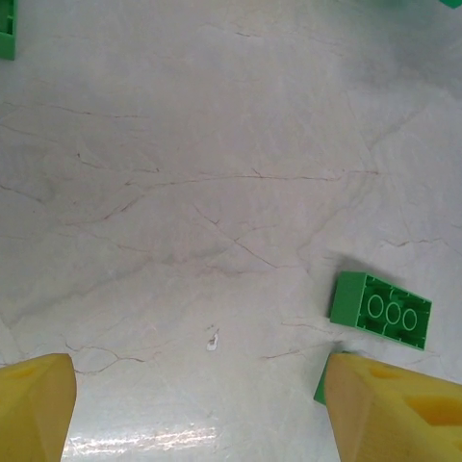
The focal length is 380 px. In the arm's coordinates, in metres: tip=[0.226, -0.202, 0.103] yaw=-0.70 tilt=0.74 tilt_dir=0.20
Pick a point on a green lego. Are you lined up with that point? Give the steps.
Green lego: pixel (381, 310)
Where the gripper would land if lowered vertically: (105, 329)
Gap right in the image ≈ 0.153 m
Gap up in the image ≈ 0.001 m
Image right, in the arm's axes = (cos(yaw), sin(yaw)) = (cos(-0.70), sin(-0.70)) = (0.765, -0.644)
Image up, in the arm's axes = (-sin(yaw), cos(yaw)) = (0.644, 0.765)
Move = gap right · image right + gap up · image up = 0.153 · (0.765, -0.644) + 0.001 · (0.644, 0.765) = (0.118, -0.098) m
New position = tip + move = (0.226, -0.202) + (0.118, -0.098) = (0.344, -0.300) m
Distance to move = √(0.118² + (-0.098)²) = 0.153 m
Lined up (within 0.02 m)? 0.153 ≥ 0.02, so no
